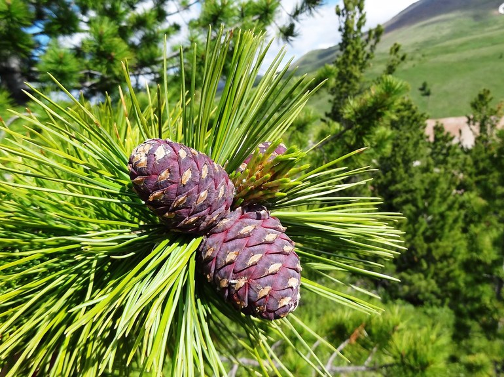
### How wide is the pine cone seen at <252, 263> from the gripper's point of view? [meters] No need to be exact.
0.05 meters.

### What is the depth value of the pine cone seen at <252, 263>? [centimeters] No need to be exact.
24 centimeters.

